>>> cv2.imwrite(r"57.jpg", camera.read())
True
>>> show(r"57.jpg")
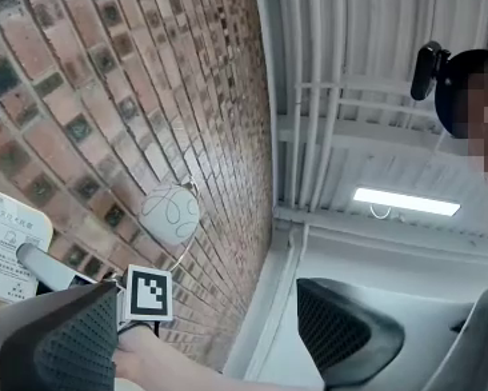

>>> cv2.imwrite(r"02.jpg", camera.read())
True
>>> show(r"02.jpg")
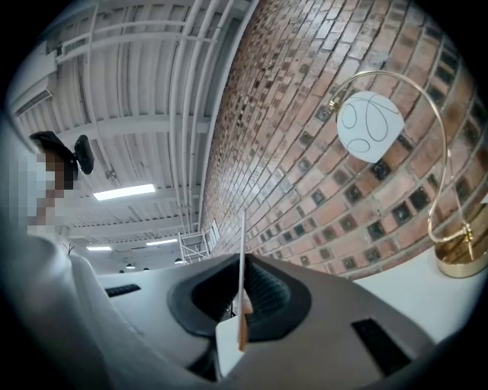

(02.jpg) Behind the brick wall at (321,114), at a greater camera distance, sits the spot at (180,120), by 0.98 m.
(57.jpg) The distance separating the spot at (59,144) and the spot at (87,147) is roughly 0.06 m.
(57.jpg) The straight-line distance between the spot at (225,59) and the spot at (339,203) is 2.88 m.
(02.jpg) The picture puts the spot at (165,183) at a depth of 2.37 m.
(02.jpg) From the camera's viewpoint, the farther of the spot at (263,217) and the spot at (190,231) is the spot at (190,231).
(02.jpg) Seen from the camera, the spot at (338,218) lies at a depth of 0.29 m.
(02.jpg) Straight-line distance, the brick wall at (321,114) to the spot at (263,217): 0.54 m.
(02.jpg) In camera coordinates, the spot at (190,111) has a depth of 1.18 m.
